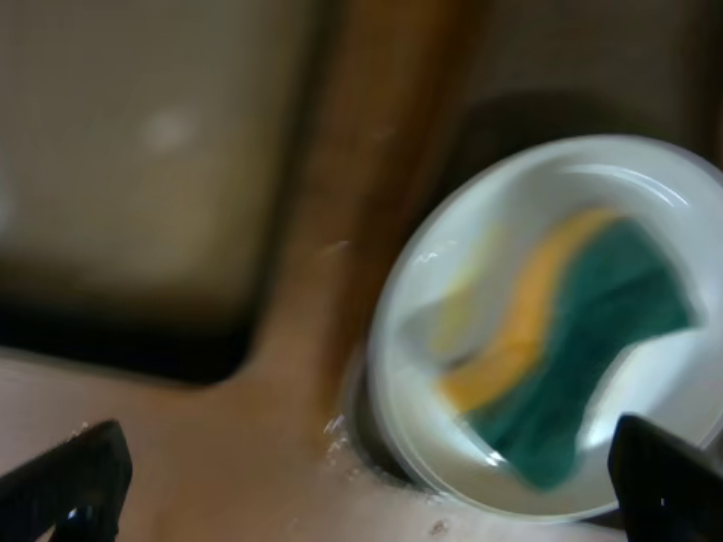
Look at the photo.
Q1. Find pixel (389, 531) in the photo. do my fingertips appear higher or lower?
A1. Higher.

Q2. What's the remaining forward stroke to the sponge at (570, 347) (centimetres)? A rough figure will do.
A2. 10 cm.

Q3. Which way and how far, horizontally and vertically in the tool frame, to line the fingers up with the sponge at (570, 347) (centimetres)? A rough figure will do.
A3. Right: 8 cm; down: 5 cm.

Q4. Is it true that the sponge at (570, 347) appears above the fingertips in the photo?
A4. Yes.

